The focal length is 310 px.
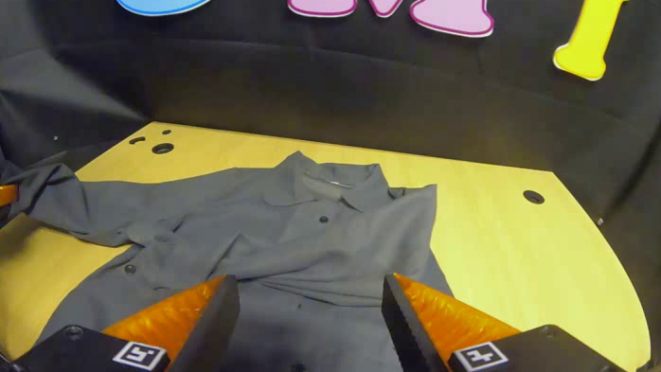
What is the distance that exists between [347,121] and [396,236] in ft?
1.070

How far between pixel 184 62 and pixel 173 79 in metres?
0.063

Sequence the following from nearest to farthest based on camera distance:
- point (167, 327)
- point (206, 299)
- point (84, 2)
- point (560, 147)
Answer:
point (167, 327), point (206, 299), point (84, 2), point (560, 147)

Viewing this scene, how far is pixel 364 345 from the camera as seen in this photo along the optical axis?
0.292m

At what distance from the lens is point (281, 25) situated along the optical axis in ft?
1.539

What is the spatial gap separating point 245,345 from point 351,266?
167mm

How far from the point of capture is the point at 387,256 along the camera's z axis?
0.396m

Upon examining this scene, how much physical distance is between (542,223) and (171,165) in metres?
0.769

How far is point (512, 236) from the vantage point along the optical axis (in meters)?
0.471

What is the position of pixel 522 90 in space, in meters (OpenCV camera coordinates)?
(0.400, -0.207, 0.508)

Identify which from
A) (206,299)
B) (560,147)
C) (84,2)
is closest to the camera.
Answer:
(206,299)

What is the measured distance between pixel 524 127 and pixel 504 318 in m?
0.477

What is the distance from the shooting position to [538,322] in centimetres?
31.0

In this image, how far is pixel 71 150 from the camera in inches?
22.80

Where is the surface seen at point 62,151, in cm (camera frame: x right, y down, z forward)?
(-70.0, -7.5, 56.2)

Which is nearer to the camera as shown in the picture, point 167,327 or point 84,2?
point 167,327

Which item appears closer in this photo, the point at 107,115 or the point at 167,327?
the point at 167,327

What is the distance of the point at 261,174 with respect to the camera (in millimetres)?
569

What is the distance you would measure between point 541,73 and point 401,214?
1.438 feet

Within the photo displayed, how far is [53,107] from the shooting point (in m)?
0.484

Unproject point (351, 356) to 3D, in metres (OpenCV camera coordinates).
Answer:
(0.025, 0.207, 0.278)

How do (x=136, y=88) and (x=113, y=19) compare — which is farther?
(x=136, y=88)

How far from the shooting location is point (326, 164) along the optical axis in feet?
2.025
